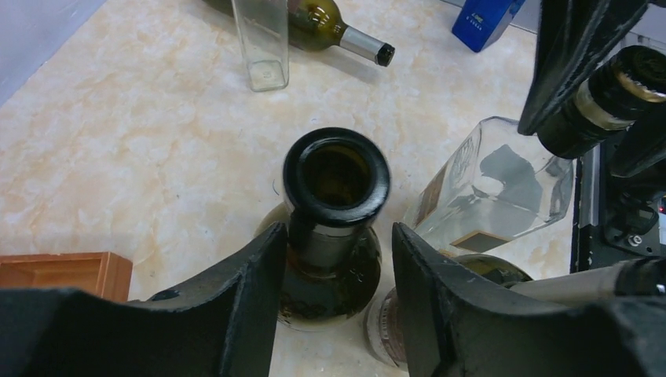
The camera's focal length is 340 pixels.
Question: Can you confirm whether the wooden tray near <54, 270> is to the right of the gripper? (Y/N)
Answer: N

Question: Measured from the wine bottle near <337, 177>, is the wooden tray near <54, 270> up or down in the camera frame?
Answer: down

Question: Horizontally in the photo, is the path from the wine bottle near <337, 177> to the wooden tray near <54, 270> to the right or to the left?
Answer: left

